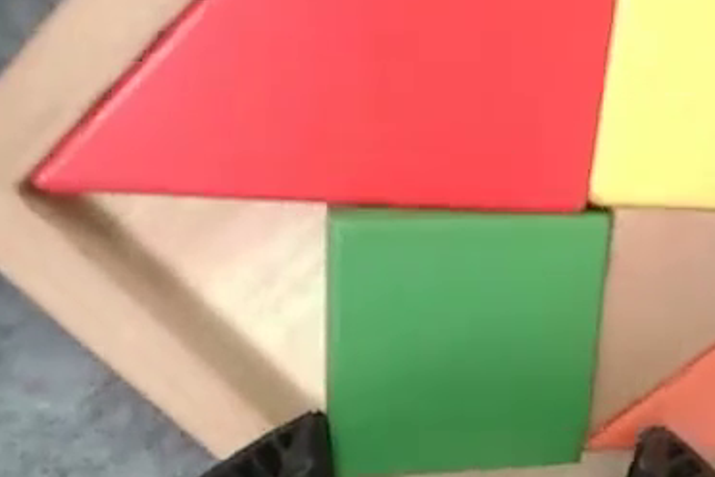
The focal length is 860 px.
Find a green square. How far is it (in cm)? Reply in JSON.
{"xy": [468, 339], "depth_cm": 11.8}
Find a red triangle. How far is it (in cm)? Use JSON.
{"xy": [408, 37], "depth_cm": 10.3}
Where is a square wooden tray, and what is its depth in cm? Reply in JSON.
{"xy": [64, 260], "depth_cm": 11.6}
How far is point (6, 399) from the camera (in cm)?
13.3
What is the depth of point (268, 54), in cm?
10.3
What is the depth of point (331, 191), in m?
0.11
